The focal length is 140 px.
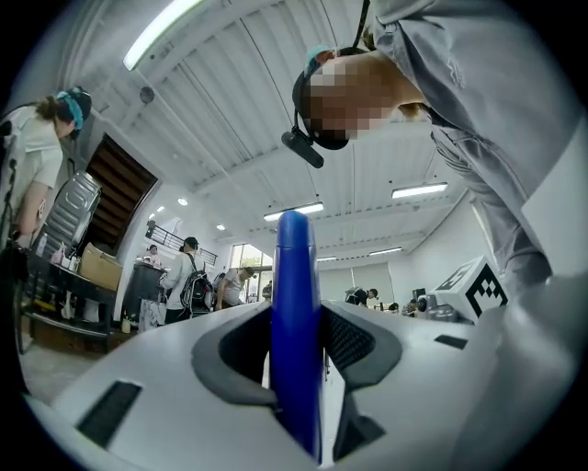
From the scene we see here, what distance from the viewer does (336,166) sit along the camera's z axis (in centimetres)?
197.4

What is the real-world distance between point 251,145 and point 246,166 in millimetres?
304

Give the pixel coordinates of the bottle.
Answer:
[295,312]

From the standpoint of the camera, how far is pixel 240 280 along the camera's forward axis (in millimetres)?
2185

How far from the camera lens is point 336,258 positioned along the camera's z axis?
5257mm

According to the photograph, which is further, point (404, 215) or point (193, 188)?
point (404, 215)

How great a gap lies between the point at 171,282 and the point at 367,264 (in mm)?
5619

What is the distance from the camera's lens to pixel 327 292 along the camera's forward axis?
4.845 meters

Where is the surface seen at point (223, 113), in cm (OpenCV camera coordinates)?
(-83.2, -144.9, 123.8)

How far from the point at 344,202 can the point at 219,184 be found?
237.0 centimetres

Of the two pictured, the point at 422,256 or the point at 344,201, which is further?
the point at 422,256

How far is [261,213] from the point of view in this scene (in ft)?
10.176

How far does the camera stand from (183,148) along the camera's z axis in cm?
155.6

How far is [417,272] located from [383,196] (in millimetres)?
4064

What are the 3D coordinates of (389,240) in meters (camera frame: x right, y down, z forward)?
(3.190, 0.197, 4.086)

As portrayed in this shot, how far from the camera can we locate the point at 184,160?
1738 mm

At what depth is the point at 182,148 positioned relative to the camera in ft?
5.089

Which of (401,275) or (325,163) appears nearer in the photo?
(325,163)
